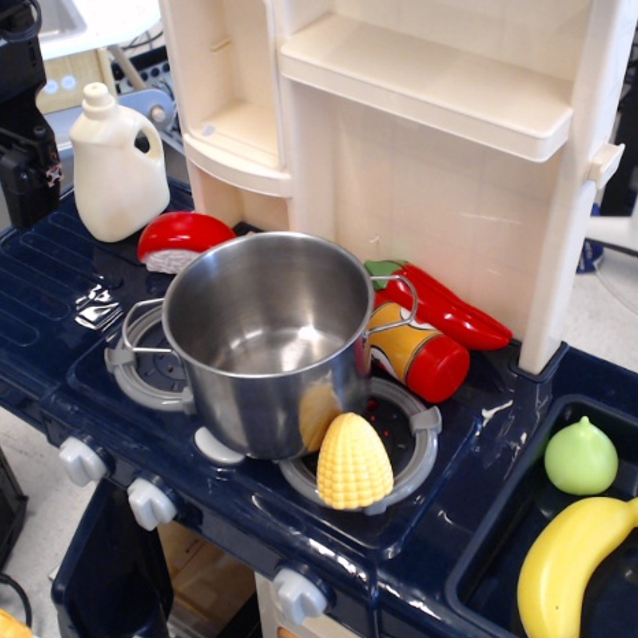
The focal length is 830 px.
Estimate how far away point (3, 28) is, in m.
0.392
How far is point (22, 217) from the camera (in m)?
0.435
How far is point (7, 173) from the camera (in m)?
0.412
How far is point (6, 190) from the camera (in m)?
0.424
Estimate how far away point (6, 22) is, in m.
0.392
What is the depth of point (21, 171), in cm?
41.2
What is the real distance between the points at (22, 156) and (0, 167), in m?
0.013
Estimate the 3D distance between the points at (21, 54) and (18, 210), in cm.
7.8
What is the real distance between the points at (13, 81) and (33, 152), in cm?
3.6
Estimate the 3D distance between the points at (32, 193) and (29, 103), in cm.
4.8
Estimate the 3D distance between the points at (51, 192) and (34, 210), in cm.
1.3
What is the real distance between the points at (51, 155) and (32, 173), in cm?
1.4
